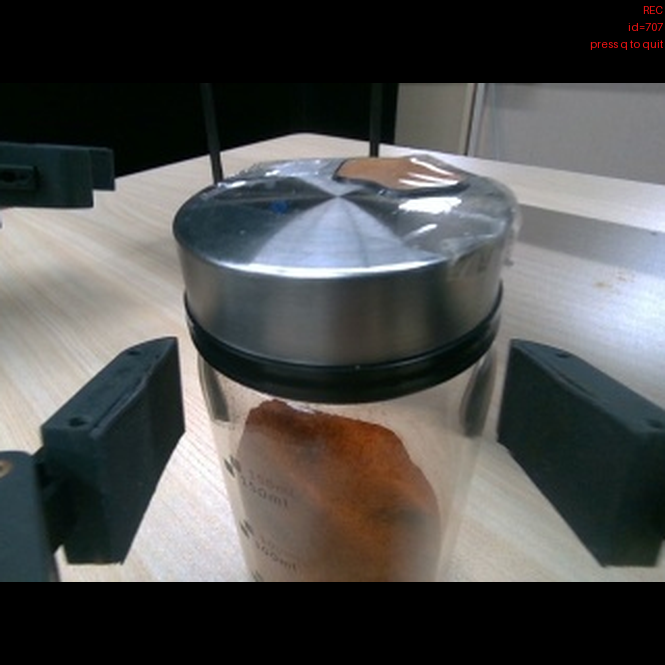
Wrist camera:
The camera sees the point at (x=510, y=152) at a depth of 1.536 metres.
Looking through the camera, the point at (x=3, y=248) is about 0.446 metres away.
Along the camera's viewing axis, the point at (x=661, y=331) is 0.319 metres out.
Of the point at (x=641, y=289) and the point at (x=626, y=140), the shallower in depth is the point at (x=641, y=289).
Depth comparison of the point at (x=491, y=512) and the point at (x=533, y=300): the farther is the point at (x=533, y=300).
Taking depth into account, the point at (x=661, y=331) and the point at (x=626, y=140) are 1.248 metres apart.
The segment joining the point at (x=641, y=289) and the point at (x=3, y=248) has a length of 0.590 metres.
